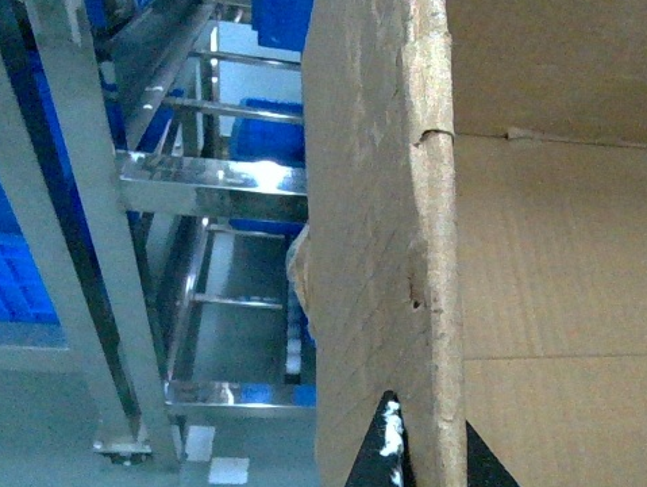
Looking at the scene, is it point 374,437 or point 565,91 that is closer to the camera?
point 374,437

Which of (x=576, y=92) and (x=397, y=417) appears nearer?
(x=397, y=417)

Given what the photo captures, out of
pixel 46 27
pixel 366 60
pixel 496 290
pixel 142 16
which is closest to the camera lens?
pixel 366 60

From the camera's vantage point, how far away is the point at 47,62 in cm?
41.5

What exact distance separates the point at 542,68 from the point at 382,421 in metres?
0.261

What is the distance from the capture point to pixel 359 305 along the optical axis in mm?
124

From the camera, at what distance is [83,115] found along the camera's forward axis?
44.5 centimetres

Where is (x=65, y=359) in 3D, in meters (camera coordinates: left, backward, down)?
(0.322, -0.704, 0.146)

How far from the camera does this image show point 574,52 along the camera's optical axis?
0.277 metres

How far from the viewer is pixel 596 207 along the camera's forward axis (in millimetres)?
330

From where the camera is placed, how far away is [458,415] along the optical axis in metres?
0.071

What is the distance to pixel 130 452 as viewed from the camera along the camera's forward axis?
0.890 m

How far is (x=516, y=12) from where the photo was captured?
9.98 inches

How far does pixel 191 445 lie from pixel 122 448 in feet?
0.489

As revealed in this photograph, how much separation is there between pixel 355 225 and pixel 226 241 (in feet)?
3.666

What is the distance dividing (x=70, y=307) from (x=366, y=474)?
0.621 m

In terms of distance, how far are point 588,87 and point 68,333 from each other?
602 mm

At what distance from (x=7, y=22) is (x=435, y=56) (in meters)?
0.425

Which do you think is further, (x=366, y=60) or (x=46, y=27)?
(x=46, y=27)

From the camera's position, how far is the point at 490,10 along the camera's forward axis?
0.252 metres

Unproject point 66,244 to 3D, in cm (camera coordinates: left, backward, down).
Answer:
(24.6, -55.1, 0.1)

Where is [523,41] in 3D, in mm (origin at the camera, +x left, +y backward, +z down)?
(-99, -271, -100)

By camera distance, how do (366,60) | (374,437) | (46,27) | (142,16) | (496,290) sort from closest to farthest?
(374,437) → (366,60) → (496,290) → (46,27) → (142,16)
